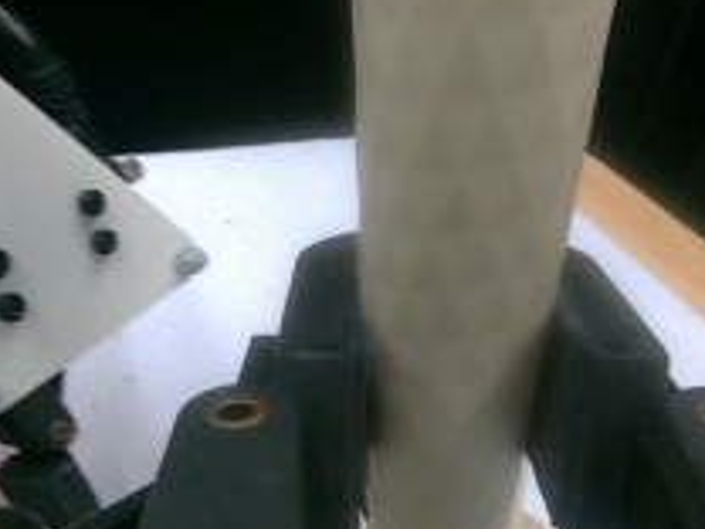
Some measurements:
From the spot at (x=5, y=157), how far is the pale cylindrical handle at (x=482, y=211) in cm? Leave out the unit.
7.0
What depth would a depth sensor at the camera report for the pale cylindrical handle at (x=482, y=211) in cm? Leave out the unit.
7.0
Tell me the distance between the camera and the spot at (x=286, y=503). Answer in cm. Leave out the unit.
6.0
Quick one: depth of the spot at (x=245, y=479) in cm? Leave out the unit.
6.3
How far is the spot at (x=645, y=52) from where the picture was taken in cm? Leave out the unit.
127.6
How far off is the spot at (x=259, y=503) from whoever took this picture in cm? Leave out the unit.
6.0
